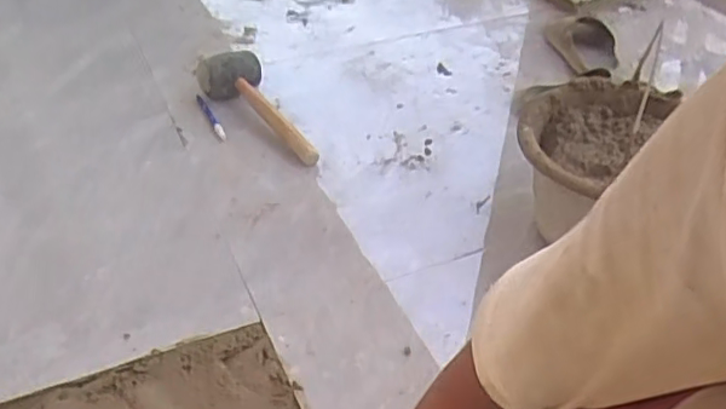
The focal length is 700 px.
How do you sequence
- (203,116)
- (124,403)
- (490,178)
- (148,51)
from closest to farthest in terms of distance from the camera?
(124,403), (490,178), (203,116), (148,51)

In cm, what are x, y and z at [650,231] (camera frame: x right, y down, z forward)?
(11.2, 1.1, 27.1)

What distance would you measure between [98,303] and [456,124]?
0.636m

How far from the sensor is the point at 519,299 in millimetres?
347

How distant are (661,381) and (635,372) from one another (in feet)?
0.034

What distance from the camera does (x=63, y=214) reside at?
961mm

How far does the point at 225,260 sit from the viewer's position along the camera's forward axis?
0.906 m

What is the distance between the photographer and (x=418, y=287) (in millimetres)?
860

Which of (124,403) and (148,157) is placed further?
(148,157)

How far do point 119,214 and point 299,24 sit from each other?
0.664 metres

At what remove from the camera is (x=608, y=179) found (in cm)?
83.2

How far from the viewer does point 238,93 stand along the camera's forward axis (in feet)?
3.818

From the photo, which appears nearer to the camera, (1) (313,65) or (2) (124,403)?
(2) (124,403)

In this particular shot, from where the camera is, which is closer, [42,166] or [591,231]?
[591,231]

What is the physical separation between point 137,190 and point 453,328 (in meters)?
0.507

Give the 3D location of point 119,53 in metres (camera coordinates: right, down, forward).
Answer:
(-0.488, -0.302, 1.398)

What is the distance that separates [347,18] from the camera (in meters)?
1.501

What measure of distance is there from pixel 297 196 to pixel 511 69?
56.7cm

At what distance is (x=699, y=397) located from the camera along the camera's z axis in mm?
276

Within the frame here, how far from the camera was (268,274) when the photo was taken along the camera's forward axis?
2.892ft

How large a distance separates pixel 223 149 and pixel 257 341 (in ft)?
1.316

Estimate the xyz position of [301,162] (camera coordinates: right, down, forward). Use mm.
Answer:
(-93, -64, 1063)

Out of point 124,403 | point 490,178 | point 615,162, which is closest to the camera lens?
point 124,403
